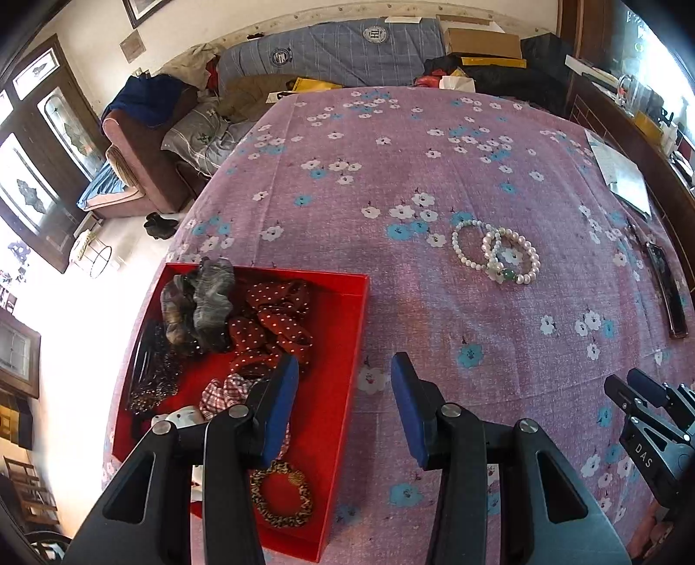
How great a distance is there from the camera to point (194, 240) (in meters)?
0.312

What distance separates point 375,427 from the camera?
0.192 m

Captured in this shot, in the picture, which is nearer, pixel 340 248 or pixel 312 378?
pixel 312 378

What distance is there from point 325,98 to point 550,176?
0.478 m

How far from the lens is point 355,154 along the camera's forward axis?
356 mm

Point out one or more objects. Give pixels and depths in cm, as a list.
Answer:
- red box (343,348): 22.3 cm

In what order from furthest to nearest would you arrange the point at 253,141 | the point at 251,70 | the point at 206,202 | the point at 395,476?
the point at 251,70
the point at 253,141
the point at 206,202
the point at 395,476

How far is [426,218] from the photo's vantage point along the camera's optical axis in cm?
28.2

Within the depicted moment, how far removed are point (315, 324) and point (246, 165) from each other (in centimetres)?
30.5

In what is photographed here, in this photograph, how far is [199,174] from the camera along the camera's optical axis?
134.0 cm

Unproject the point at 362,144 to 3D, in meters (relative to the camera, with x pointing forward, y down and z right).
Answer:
(0.366, -0.223, 0.024)

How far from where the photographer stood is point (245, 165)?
0.378 metres

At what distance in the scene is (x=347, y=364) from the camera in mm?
216

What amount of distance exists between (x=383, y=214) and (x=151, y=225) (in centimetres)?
178.4

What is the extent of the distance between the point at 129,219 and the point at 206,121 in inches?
51.18

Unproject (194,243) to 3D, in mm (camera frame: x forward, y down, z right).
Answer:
(309, -62, -200)

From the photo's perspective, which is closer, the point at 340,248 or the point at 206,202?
the point at 340,248

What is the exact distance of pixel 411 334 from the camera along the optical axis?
8.83 inches
